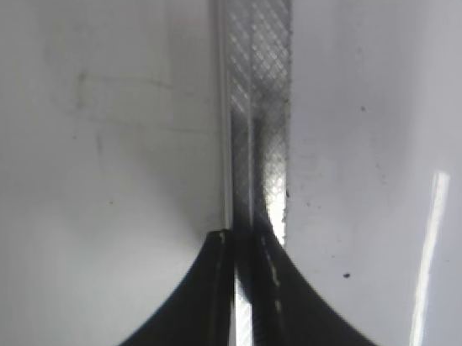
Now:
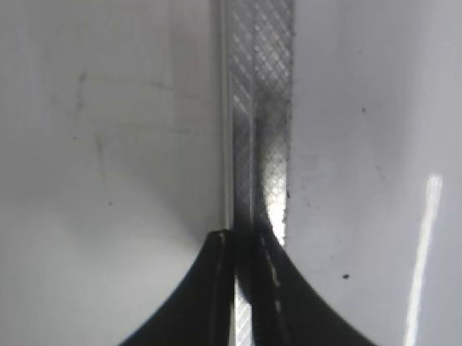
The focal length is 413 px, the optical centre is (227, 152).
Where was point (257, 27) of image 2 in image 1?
[254, 26]
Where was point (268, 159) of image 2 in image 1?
[267, 159]
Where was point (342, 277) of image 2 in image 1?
[343, 276]
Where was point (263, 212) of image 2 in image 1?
[263, 211]
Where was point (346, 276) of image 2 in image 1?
[347, 275]
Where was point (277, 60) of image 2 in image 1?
[275, 60]
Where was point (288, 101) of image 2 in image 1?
[286, 100]
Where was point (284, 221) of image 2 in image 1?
[283, 220]
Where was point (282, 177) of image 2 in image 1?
[281, 176]
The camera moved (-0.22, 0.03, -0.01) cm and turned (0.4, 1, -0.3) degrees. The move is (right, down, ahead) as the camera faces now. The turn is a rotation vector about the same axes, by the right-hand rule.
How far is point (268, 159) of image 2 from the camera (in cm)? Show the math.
Same point in image 1: (267, 159)
Lens distortion: small
Without the rotation = (267, 159) rotated by (-0.4, -1, 0.3) degrees = (260, 162)
Shift in x = 260 - 268 = -8 px, too small to triangulate
Depth ≈ 11.3 cm
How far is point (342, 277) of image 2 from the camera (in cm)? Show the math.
Same point in image 1: (343, 276)
Lens distortion: small
Without the rotation = (343, 276) rotated by (-0.4, -1, 0.3) degrees = (335, 279)
Shift in x = 335 - 342 = -7 px, too small to triangulate
Depth ≈ 13.6 cm
